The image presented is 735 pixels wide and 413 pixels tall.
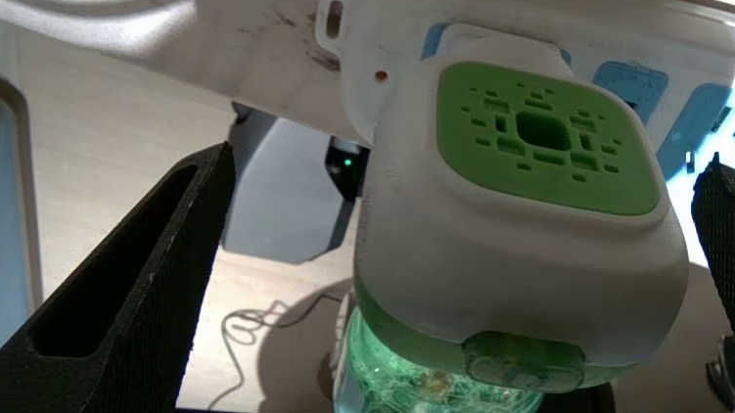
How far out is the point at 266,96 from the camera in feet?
0.643

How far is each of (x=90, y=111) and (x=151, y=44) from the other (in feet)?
3.562

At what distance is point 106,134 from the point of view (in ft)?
3.968

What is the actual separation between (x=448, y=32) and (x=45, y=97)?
119.0cm

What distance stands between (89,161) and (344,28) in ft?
4.006

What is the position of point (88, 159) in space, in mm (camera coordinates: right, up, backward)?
(-532, 92, -1259)

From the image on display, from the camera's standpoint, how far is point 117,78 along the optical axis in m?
1.100

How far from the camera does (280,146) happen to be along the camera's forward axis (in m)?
0.770

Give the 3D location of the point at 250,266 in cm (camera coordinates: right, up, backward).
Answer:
(-24.3, -12.6, -135.9)

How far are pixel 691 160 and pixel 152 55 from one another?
0.506 ft

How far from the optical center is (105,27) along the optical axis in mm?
185

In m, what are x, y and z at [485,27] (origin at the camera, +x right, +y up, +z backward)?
(0.027, 0.040, -0.141)

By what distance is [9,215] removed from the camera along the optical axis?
127.6cm

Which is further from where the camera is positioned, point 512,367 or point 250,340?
point 250,340

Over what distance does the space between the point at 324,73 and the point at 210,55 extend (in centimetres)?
3.3

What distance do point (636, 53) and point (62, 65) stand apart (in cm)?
112.1

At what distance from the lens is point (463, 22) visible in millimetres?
141

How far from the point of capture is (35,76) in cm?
112.9

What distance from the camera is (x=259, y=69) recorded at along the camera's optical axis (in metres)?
0.189
